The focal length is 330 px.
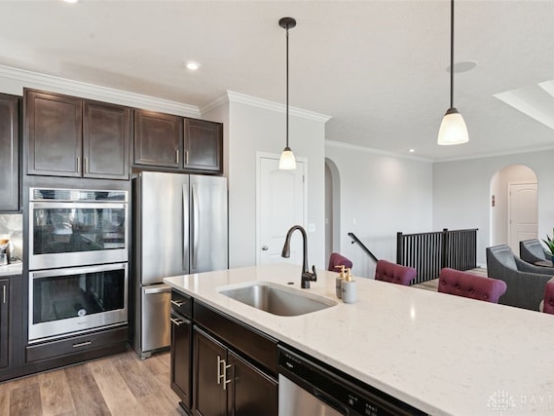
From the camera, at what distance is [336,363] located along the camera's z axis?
1.14 m

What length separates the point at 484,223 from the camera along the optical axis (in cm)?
766

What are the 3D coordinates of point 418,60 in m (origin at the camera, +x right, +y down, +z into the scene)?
(1.24, -1.29, 2.90)

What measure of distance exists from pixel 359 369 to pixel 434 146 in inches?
261

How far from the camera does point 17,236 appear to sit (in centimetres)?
327

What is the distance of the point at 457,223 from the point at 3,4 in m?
8.78

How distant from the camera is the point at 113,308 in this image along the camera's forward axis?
328cm

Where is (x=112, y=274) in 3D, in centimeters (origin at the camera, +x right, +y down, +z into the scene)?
(-160, 64, 327)

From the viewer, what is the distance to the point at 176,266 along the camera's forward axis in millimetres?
3362

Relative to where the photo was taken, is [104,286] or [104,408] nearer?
[104,408]

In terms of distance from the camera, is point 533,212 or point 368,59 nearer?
point 368,59

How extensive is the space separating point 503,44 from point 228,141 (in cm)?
270

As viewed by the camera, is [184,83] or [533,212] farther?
[533,212]

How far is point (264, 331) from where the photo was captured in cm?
150

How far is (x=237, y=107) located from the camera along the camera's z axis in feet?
12.6

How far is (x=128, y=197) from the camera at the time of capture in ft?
11.0

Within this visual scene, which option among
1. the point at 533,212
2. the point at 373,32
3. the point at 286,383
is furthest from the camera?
the point at 533,212

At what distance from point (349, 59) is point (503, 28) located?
113cm

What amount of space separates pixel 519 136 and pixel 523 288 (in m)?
3.25

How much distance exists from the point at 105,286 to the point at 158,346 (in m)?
0.77

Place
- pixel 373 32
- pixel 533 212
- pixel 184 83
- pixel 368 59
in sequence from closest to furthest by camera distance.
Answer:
1. pixel 373 32
2. pixel 368 59
3. pixel 184 83
4. pixel 533 212

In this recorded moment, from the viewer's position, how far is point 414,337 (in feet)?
4.36

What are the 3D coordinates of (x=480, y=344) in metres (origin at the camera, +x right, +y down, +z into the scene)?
(0.78, 0.52, 1.26)
